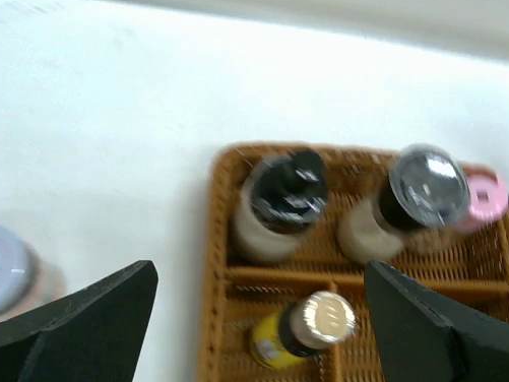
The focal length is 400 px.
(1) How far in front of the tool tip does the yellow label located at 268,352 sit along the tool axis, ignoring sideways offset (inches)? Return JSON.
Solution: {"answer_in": 1.1}
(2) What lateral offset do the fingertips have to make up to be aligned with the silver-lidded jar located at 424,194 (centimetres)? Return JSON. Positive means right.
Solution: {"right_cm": 11.4}
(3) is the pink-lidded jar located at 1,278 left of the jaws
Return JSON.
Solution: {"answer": true}
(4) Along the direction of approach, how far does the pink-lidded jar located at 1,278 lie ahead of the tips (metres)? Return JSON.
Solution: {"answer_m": 0.052}
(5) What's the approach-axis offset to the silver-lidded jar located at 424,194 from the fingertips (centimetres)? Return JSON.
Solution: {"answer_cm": 11.4}
